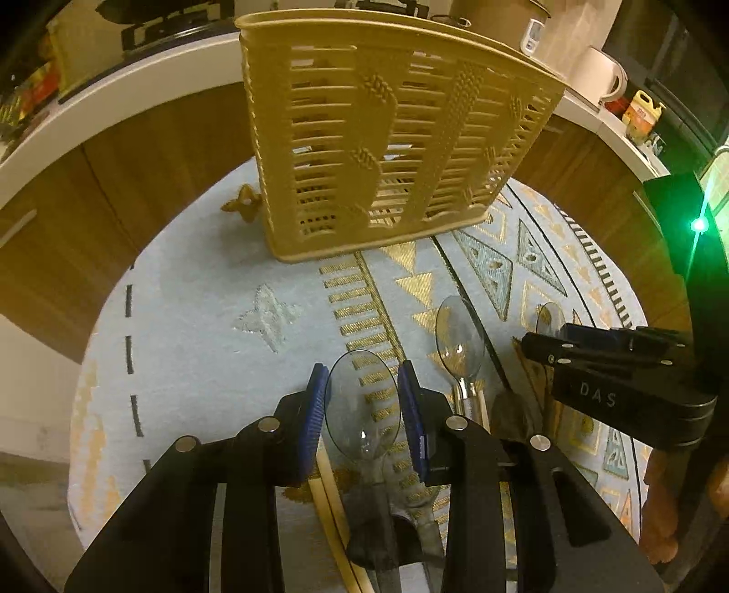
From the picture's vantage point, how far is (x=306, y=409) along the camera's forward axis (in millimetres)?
89

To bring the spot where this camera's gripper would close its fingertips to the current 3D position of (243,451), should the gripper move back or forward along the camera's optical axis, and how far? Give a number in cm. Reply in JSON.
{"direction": "back", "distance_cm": 6.5}

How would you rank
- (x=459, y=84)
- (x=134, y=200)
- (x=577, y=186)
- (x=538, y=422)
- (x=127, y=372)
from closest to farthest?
(x=459, y=84) < (x=127, y=372) < (x=538, y=422) < (x=134, y=200) < (x=577, y=186)

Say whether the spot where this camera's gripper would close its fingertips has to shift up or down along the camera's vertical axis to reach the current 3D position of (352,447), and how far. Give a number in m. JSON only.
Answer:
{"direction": "down", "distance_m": 0.042}

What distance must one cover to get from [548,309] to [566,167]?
72.4cm

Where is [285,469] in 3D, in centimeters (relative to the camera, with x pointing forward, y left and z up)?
(6.5, 2.1, -4.6)

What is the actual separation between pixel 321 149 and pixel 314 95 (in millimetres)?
29

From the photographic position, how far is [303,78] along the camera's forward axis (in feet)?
0.247

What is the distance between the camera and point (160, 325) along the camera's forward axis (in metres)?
0.145

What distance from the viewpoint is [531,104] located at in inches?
4.30

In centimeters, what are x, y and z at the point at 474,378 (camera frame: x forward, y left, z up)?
(16.0, -6.8, -4.7)

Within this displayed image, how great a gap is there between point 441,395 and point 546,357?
0.321 feet

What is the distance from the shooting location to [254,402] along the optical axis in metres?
0.138

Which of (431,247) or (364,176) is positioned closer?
(364,176)

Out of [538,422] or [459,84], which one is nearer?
[459,84]

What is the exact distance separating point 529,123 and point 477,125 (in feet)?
0.153

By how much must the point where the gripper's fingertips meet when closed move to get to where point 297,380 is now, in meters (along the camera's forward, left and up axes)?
(0.016, 0.036, -0.007)

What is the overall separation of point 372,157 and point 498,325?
136 mm

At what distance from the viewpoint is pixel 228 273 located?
168 mm

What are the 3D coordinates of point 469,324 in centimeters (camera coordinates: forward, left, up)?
(17.6, -7.0, -1.4)

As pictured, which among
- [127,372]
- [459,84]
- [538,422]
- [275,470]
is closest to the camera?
[275,470]

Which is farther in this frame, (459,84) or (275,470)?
(459,84)

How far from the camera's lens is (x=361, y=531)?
0.111 metres

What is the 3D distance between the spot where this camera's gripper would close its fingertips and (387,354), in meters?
0.033

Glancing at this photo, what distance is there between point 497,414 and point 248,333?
15.9 cm

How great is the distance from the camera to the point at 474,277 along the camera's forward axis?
0.635ft

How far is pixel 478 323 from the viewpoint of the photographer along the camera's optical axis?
0.582 feet
